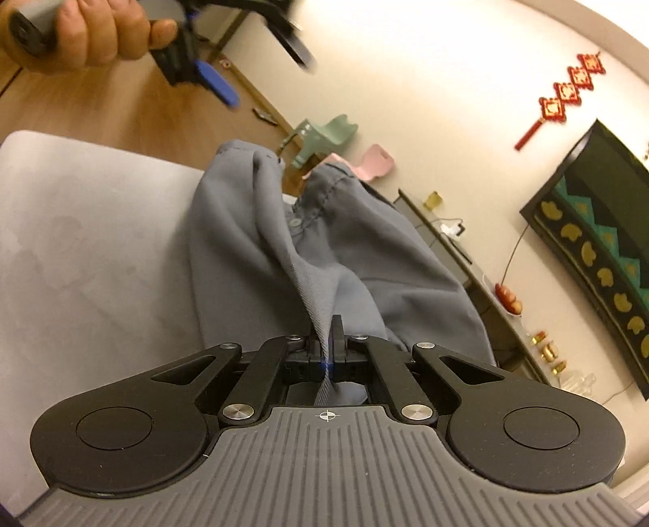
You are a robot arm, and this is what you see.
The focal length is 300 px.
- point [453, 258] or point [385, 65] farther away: point [385, 65]
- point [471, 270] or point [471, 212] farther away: point [471, 212]
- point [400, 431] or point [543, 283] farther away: point [543, 283]
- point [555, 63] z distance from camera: 1.28 m
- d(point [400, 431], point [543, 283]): 1.80 m
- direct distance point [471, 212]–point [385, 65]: 1.47 m
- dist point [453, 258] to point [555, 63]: 1.63 m
